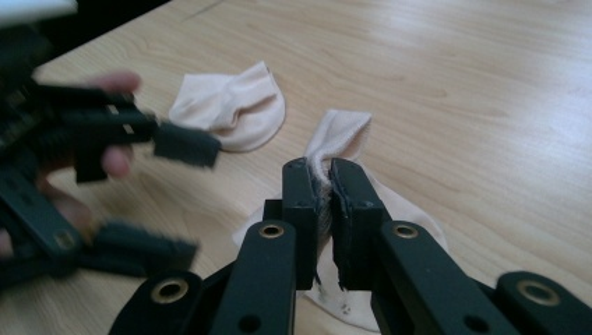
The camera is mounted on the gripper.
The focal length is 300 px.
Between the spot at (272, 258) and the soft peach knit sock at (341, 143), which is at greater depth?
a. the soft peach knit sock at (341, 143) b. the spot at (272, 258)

a.

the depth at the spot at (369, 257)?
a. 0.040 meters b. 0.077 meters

b.

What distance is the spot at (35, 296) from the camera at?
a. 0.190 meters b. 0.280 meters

a.

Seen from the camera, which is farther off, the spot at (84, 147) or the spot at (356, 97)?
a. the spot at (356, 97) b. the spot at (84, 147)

a.

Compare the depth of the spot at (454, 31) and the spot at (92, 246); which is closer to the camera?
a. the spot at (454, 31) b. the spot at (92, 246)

b.

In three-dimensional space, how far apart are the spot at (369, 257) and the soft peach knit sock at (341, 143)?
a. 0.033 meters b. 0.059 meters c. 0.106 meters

b.

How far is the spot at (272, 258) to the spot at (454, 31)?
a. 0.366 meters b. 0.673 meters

a.

